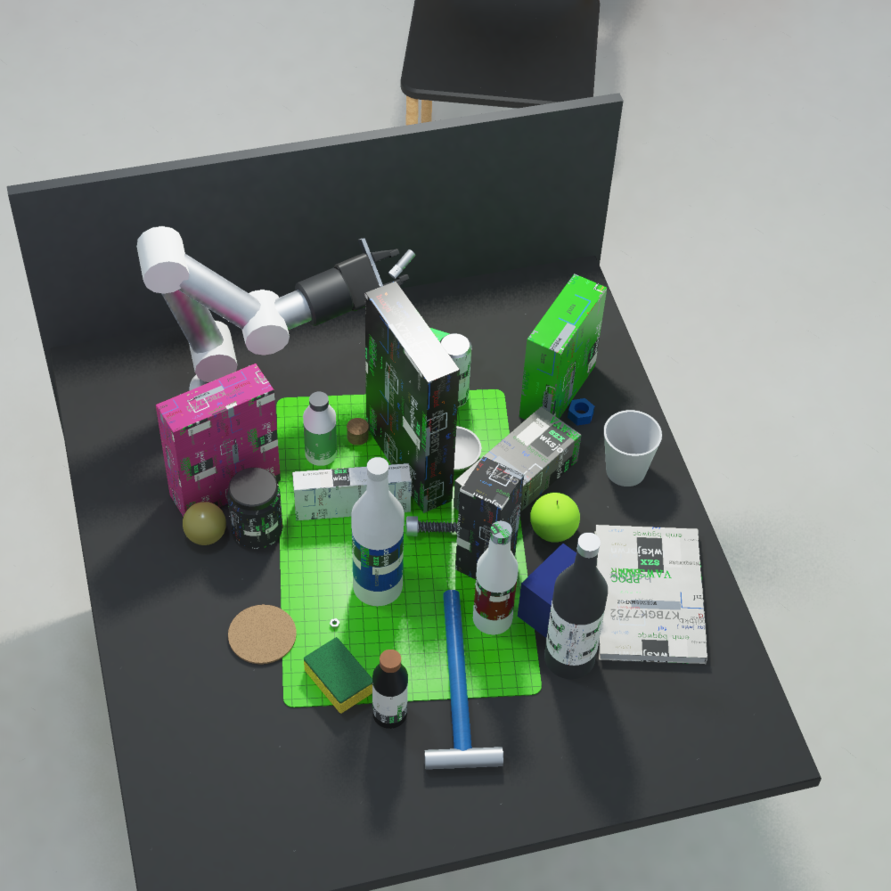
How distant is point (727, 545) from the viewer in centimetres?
373.0

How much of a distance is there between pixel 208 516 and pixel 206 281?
35.8 cm

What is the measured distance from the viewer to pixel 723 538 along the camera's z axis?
374.1 centimetres

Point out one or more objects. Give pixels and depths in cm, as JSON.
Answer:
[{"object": "cup", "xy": [630, 446], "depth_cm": 280.3}, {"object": "bottle", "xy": [320, 430], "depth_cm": 271.5}]

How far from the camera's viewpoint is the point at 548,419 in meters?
2.770

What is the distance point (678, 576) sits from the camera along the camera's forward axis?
2.656m

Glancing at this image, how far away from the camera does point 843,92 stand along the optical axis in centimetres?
465.8

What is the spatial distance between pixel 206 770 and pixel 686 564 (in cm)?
79.3

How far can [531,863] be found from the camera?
10.712 feet

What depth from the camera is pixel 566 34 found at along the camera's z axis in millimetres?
4053

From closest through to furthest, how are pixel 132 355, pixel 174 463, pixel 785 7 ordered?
pixel 174 463 < pixel 132 355 < pixel 785 7

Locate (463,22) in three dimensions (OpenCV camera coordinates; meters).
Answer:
(0.043, -0.993, 4.067)

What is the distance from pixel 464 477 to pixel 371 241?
0.482 metres

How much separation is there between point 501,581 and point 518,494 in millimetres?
137

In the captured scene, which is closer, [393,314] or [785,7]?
[393,314]

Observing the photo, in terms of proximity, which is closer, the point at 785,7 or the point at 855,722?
the point at 855,722

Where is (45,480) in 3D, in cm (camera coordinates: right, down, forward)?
(-87.2, 7.7, 378.0)

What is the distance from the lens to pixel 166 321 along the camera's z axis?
116.00 inches
